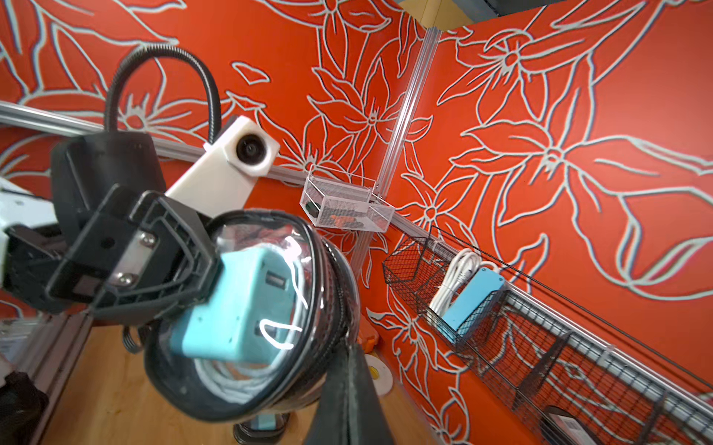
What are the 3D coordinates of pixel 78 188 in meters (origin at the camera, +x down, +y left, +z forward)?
(-0.015, 0.160, 0.148)

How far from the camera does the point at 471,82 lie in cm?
65.6

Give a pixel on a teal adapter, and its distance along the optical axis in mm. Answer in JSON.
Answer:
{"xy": [239, 308], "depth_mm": 102}

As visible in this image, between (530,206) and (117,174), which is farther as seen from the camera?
(530,206)

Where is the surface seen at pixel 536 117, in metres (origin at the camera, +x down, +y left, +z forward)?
(-0.196, -0.396, 0.524)

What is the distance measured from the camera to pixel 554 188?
489mm

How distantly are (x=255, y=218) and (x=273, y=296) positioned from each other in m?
0.04

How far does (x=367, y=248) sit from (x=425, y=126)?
0.45 metres

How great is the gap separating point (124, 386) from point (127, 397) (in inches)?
1.07

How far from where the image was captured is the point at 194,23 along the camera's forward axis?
1.664 ft

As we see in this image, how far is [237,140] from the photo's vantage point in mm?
184

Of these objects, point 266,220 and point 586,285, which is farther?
point 586,285

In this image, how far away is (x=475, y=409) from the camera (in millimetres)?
579

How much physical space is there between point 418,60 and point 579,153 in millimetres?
525

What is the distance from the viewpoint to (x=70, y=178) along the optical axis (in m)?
0.15

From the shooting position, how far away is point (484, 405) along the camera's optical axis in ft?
1.86

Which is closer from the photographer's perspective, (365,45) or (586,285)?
(586,285)

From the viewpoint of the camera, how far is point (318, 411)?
0.213 ft
